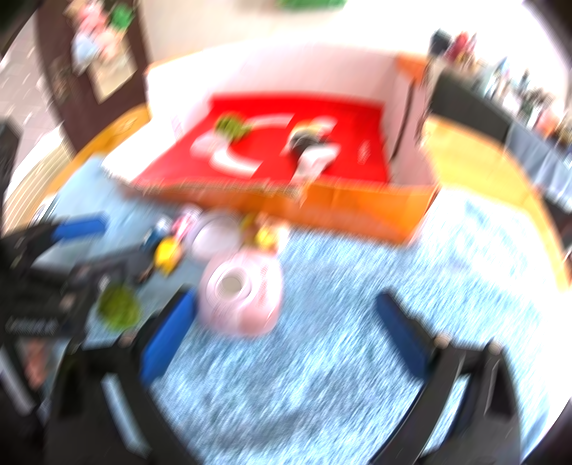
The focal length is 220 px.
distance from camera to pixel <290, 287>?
5.0 inches
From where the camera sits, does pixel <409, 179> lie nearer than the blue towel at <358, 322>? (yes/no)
no
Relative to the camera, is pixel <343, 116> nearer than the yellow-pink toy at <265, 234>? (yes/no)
no
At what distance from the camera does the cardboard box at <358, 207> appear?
4.4 inches
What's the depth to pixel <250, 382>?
3.7 inches
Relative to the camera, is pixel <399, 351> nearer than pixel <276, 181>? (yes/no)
yes
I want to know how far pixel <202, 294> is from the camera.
4.1 inches
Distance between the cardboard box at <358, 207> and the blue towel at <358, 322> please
2.5 inches
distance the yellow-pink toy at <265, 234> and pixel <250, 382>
3.3 inches
